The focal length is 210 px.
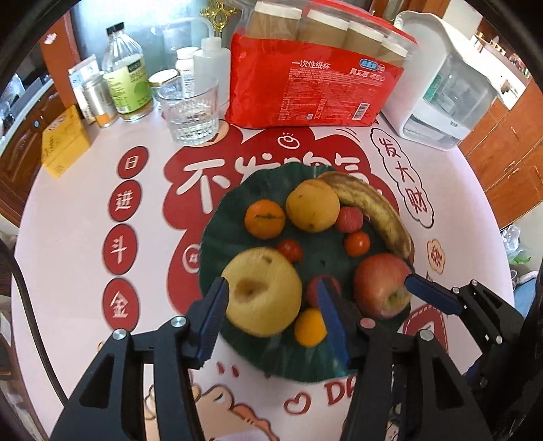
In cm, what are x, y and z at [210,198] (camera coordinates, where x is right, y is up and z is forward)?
(-7.2, 3.7, 24.2)

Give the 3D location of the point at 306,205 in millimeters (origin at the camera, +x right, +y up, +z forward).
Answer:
(35, 23, 198)

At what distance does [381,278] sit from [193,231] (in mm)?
200

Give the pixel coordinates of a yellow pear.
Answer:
(263, 292)

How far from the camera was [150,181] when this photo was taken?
24.2cm

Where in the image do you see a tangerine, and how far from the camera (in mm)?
[265,219], 196 mm

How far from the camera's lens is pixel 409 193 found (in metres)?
0.294

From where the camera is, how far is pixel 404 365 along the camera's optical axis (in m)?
0.062

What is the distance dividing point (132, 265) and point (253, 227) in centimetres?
14.7

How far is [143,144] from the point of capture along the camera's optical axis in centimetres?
26.6

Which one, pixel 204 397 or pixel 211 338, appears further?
pixel 204 397

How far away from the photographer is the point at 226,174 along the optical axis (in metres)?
0.258

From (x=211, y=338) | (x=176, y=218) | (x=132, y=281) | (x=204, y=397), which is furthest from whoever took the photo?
(x=176, y=218)

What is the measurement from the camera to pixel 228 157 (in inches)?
10.65

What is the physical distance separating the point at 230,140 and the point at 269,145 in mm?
58

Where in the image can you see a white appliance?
(448, 85)

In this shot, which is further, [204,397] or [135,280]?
[135,280]

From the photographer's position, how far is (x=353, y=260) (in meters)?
0.224

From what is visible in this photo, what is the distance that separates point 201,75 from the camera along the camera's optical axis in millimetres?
248

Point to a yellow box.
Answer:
[64,142]

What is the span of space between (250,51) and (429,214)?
0.363 meters

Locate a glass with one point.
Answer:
(190,112)

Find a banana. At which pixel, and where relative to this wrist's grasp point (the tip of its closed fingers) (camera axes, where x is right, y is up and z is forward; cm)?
[373, 210], offset (11.7, 5.6, 8.4)
